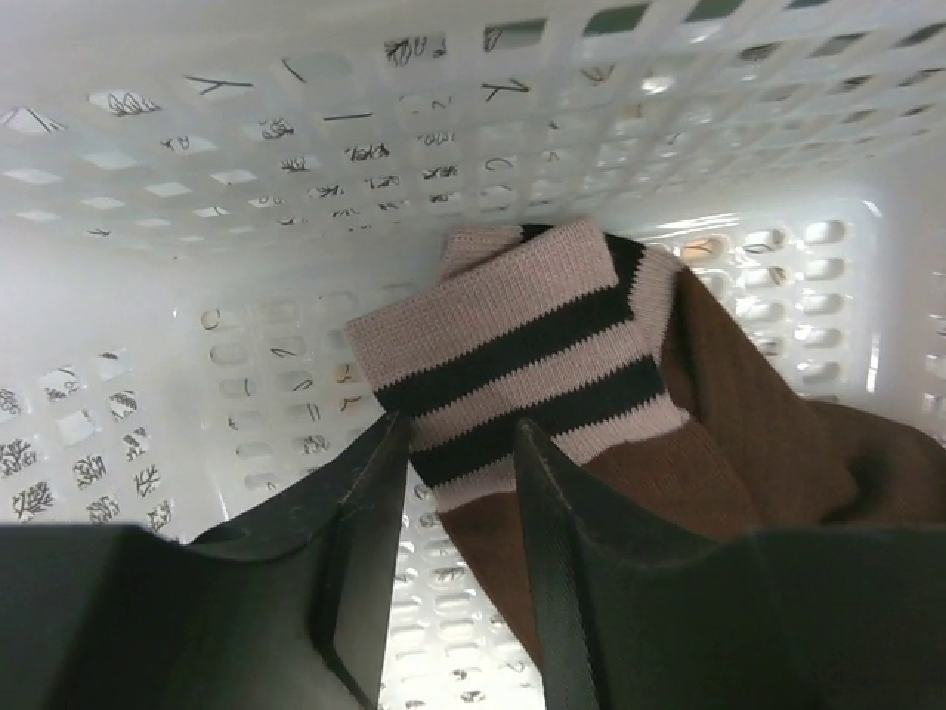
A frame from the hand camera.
<question>Can you tell how far the brown sock seen at (518, 355) is from the camera? Tell me briefly.</question>
<answer>It's 142 mm away.</answer>
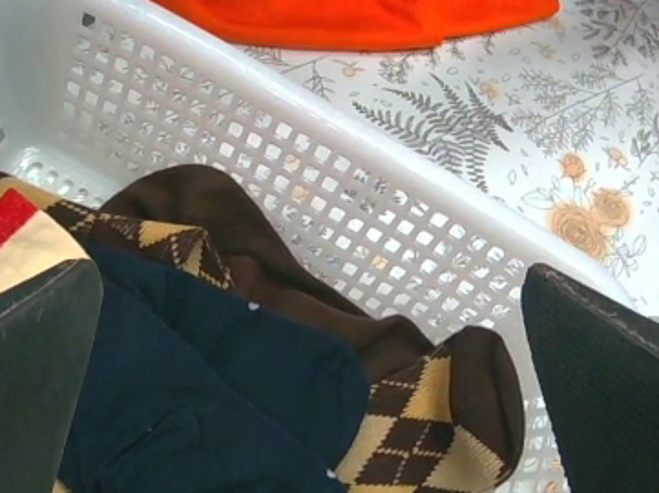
<question>Can you tell how far the navy sock seen at (219, 424) is from the camera? Tell me briefly.</question>
<answer>It's 306 mm away.</answer>
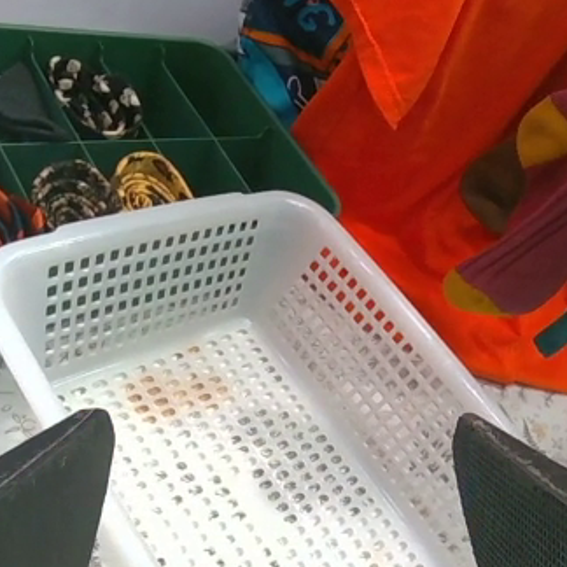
<question>Can you tell how far the white basket seen at (132, 291) is from the camera? Tell me briefly.</question>
<answer>It's 447 mm away.</answer>
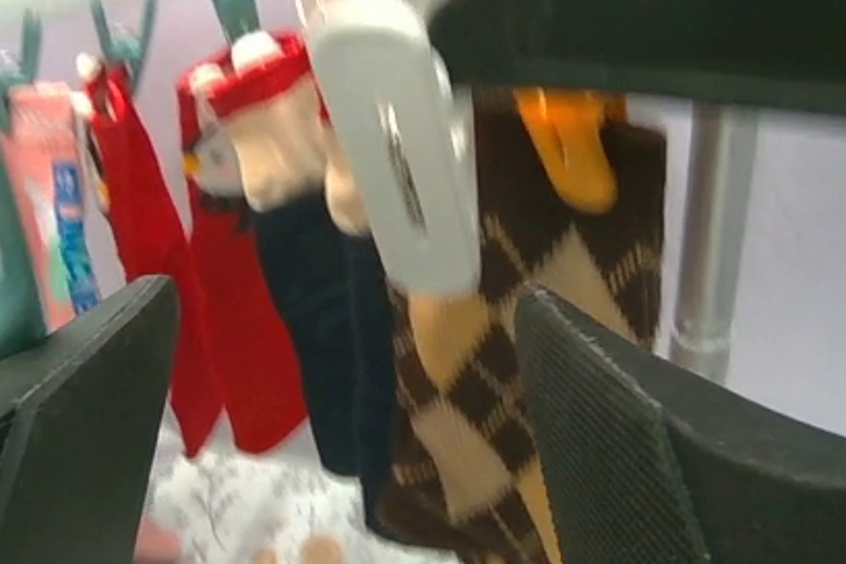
<question>Can you tell how far the white clip seen at (396, 158) is from the camera? Tell me briefly.</question>
<answer>It's 128 mm away.</answer>
